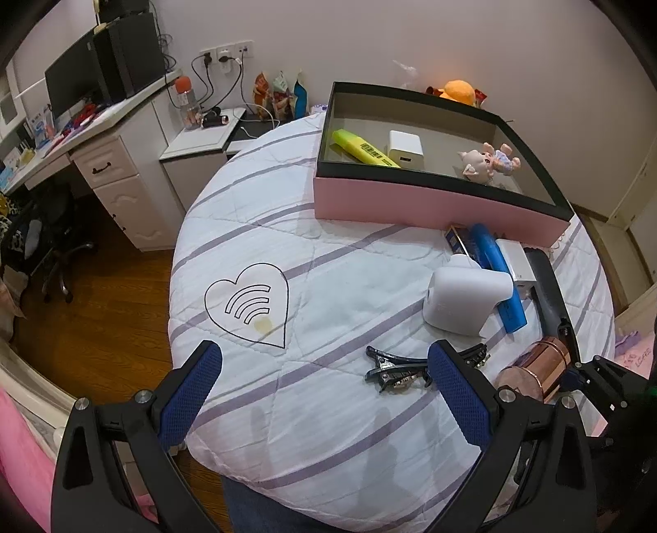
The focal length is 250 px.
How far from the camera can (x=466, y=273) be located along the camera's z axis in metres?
0.145

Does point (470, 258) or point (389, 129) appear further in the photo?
point (389, 129)

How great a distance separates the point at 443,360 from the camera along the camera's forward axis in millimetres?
92

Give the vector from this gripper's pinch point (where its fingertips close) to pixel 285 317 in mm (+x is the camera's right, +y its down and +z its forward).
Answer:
(-26, -2, 41)

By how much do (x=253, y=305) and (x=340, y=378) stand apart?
0.260 ft

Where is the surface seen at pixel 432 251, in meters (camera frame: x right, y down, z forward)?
(0.096, -0.016, 0.206)

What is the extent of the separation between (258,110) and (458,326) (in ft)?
3.804

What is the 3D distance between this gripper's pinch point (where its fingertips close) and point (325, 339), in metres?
0.036

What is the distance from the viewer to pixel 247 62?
0.802 meters

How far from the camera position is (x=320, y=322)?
0.171 metres

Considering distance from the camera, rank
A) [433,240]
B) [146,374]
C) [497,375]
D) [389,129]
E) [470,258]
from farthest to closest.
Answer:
[146,374] > [389,129] > [433,240] > [470,258] > [497,375]

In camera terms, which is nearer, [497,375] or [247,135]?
[497,375]

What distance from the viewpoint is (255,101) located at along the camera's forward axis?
907 mm

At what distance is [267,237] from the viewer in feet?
0.690

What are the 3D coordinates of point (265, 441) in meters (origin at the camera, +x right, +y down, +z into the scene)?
(-0.035, 0.106, 0.127)

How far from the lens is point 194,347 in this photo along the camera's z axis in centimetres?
15.9

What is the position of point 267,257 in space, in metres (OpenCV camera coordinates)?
(-0.044, -0.010, 0.198)

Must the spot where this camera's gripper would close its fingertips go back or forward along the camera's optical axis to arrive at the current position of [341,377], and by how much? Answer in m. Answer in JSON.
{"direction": "forward", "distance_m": 0.020}

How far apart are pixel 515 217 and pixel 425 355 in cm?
16.5

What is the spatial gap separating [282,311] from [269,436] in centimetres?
8.6

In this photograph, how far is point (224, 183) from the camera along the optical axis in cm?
25.4

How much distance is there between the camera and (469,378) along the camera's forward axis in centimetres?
7.5

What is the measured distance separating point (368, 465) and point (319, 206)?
0.201 m

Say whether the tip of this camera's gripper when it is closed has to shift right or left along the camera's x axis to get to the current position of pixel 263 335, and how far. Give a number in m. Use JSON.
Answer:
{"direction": "left", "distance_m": 0.040}

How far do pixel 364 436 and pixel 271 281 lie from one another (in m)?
0.126

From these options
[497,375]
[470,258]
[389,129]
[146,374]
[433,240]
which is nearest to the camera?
[497,375]

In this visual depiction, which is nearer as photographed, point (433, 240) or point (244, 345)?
point (244, 345)
